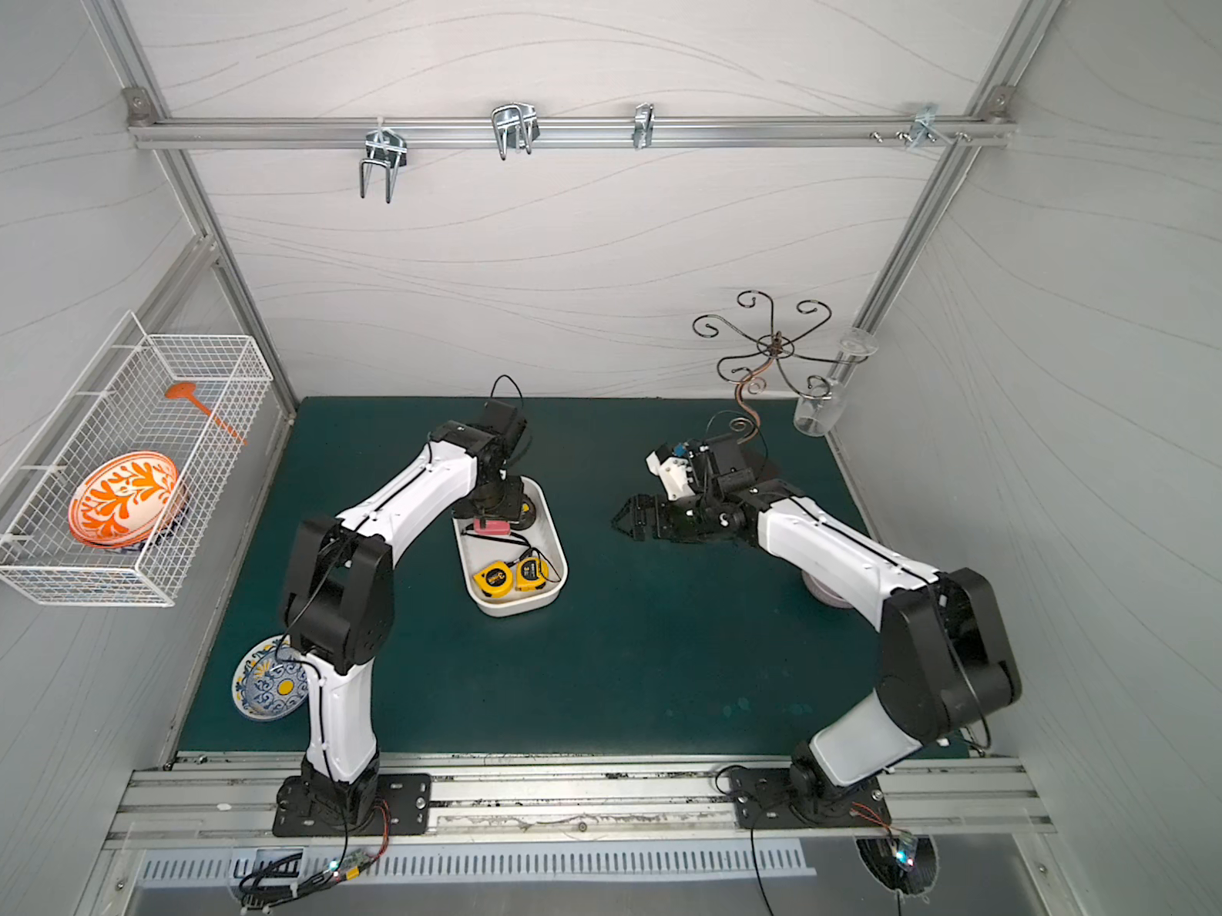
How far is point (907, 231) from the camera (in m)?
0.965
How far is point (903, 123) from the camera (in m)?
0.813
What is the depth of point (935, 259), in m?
0.947
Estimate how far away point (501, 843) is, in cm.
72.3
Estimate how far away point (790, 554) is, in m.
0.601
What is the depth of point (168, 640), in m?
0.839
